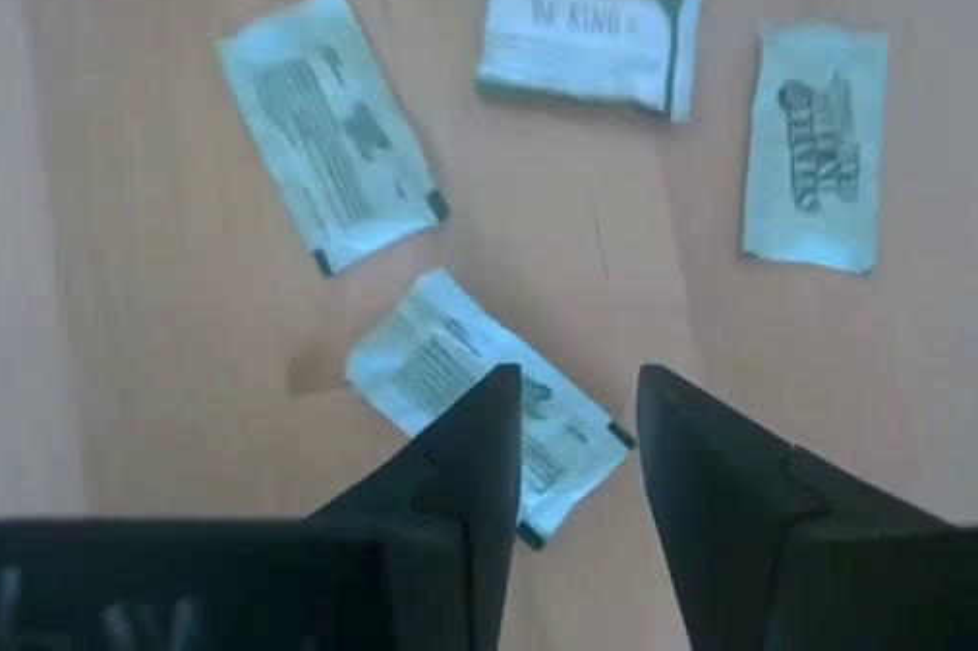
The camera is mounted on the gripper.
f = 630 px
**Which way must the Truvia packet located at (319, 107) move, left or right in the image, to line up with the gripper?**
right

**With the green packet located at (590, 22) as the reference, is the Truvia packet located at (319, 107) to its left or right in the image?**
left

